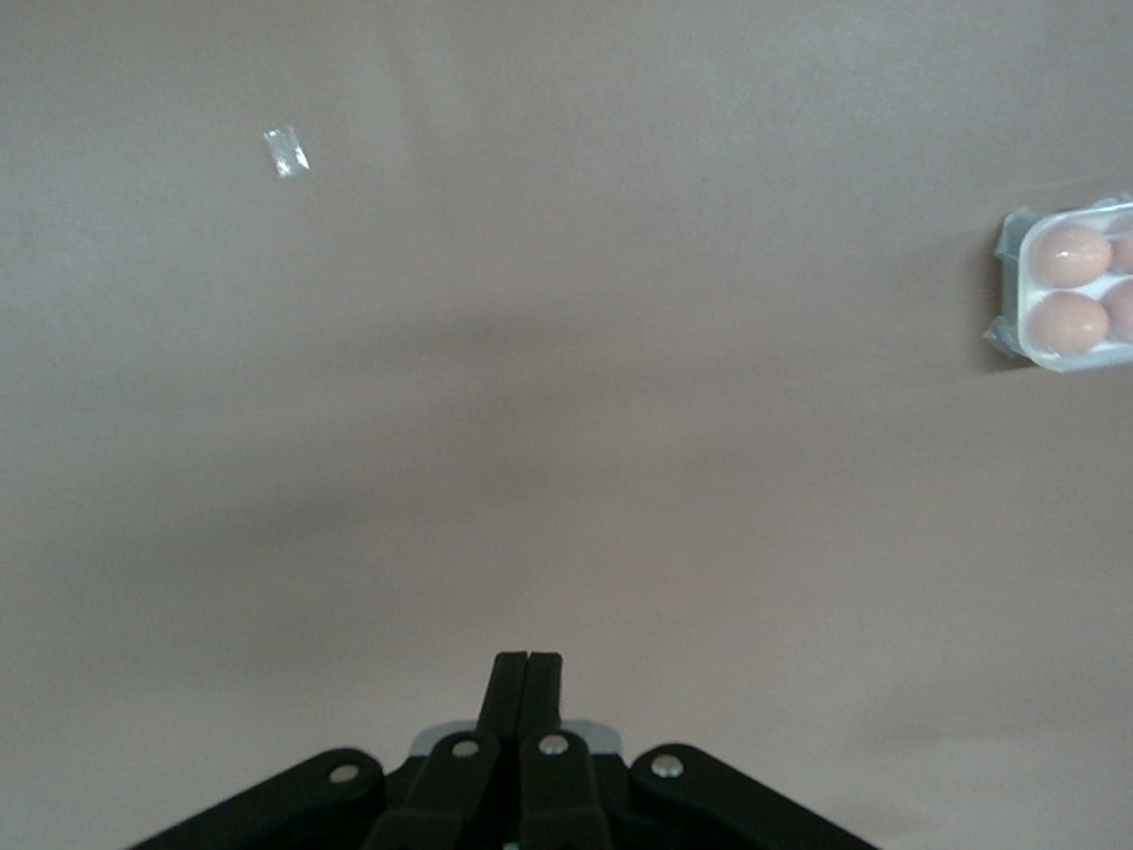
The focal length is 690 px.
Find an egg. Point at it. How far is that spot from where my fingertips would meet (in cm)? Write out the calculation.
Where the fingertips would meet: pixel (528, 692), depth ~ 16.4 cm
Egg: pixel (1068, 323), depth ~ 44.6 cm
Forward = object depth - fingertip depth = 44.6 - 16.4 = 28.2 cm
Right of the fingertips ~ 33.6 cm
Down from the fingertips ~ -13.4 cm
Straight-line distance = sqrt(forward**2 + right**2 + down**2) = sqrt(28.2**2 + 33.6**2 + (-13.4)**2) = 45.9 cm
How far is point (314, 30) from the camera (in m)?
0.443
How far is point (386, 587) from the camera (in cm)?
57.0
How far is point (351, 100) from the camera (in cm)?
45.5
